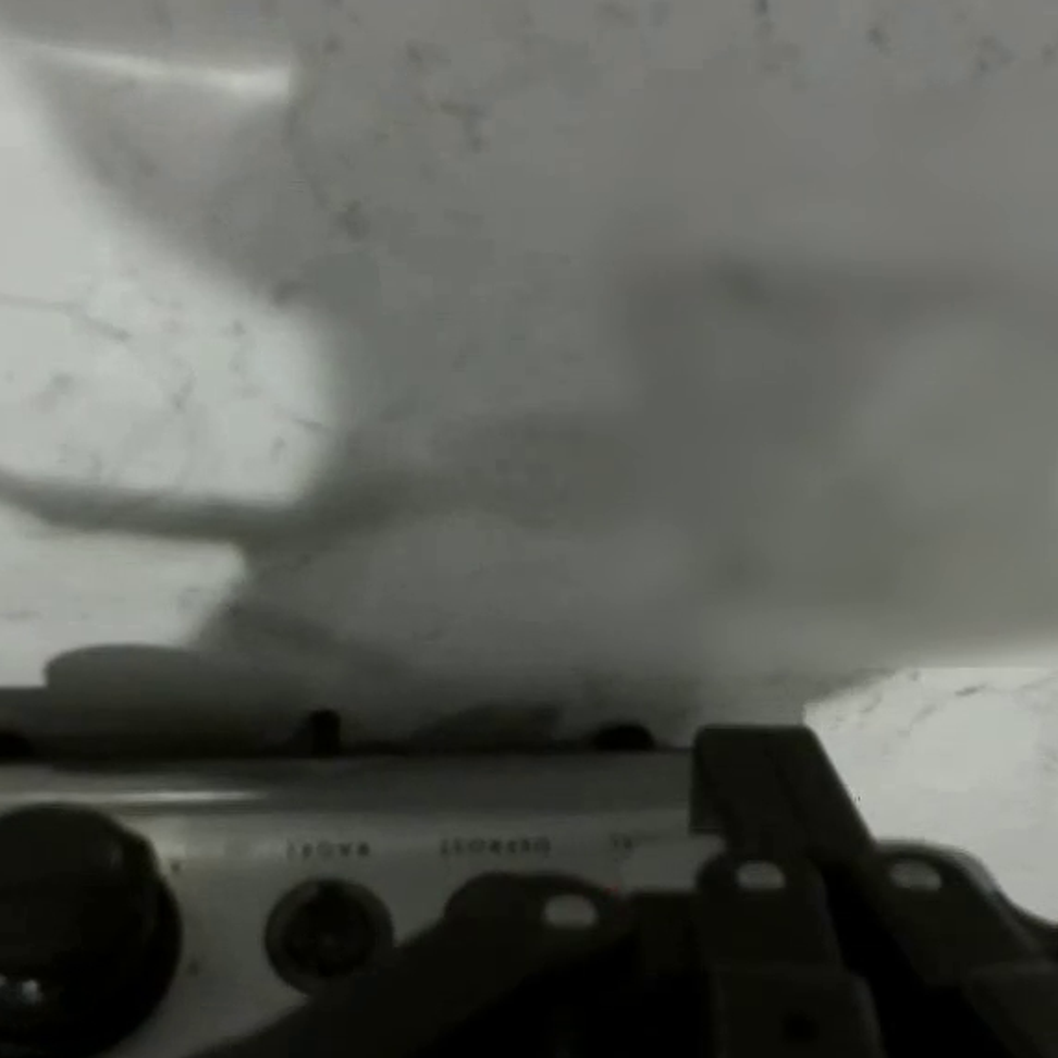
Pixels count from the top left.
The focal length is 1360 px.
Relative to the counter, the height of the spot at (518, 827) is 28 millimetres.
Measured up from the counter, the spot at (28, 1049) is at 57 millimetres.
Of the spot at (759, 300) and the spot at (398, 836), the spot at (398, 836) is higher.
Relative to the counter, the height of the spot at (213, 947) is 44 millimetres.
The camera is 125 millimetres above the counter.
